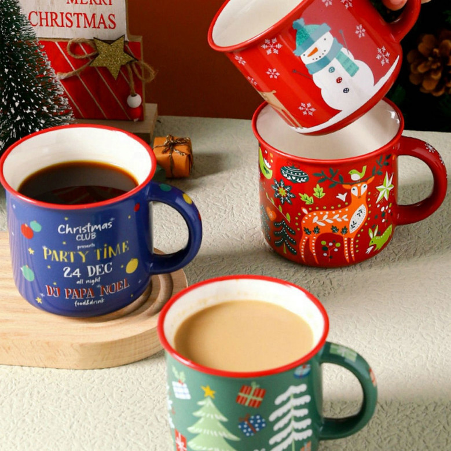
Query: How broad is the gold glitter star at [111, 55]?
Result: 1 inch
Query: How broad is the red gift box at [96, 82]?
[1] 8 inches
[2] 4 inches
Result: [2] 4 inches
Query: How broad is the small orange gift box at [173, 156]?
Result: 1 inch
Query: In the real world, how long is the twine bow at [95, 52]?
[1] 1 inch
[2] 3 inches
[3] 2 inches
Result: [2] 3 inches
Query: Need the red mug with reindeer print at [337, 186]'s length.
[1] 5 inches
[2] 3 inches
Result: [1] 5 inches
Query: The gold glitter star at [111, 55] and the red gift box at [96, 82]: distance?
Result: 1 inch
